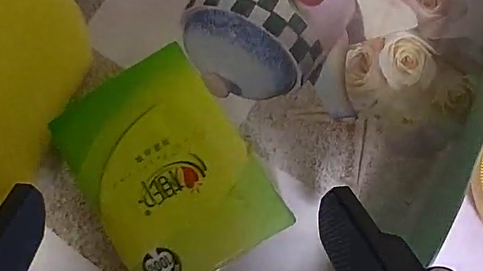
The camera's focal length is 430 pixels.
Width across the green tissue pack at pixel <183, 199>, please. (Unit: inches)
around 1.8 inches
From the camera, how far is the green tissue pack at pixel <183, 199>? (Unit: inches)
around 4.4 inches
